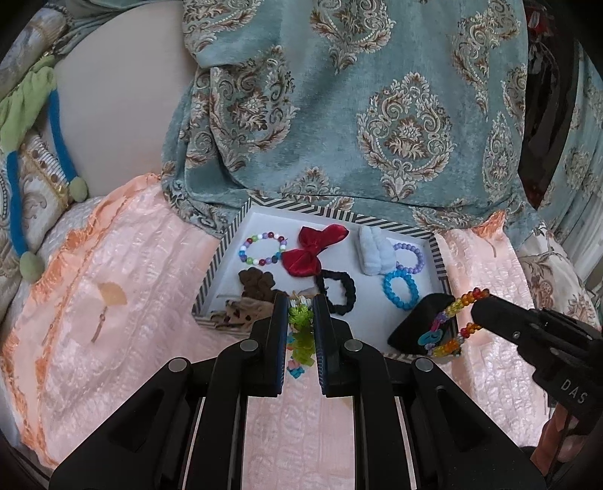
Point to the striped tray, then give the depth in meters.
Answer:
[393,228], 0.375 meters

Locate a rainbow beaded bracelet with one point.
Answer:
[458,324]

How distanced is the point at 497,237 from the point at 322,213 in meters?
0.444

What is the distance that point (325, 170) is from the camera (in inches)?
16.06

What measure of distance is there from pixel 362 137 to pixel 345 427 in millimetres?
439

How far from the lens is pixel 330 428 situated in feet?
0.609

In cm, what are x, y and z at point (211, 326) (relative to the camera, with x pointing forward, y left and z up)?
(24.0, 9.8, -9.0)

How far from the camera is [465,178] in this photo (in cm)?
39.0

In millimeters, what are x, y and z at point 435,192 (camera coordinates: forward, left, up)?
(421, -290, 116)

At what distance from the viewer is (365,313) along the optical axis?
290 mm

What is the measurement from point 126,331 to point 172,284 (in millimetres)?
97

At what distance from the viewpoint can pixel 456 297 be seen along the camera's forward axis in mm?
291

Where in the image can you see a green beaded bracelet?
(300, 332)

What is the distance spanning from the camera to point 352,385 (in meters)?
0.065

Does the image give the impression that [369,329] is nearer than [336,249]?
Yes

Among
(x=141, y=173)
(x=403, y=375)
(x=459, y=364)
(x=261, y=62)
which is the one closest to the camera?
(x=403, y=375)

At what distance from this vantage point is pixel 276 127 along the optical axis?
1.188ft

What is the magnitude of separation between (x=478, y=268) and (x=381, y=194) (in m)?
0.249

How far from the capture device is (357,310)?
29.3cm

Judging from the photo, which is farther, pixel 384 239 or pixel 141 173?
pixel 141 173
